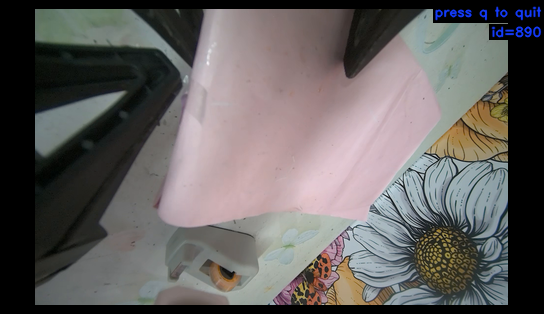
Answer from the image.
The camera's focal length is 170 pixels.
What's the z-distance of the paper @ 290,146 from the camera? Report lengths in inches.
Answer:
4.3 inches.
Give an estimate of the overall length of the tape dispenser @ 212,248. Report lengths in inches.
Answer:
4.8 inches.
